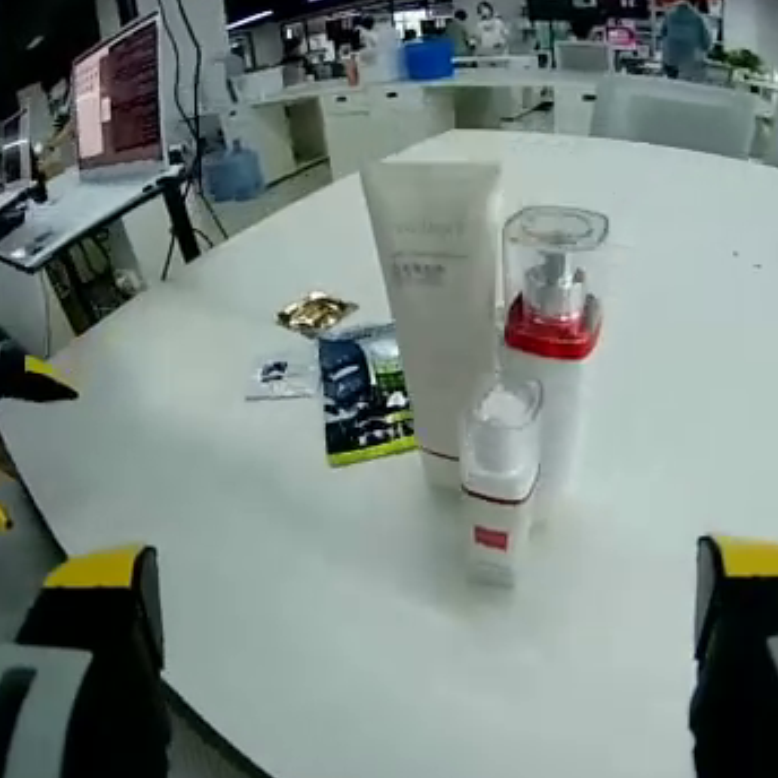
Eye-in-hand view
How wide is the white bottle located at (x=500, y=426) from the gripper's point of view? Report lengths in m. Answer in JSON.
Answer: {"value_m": 0.028}
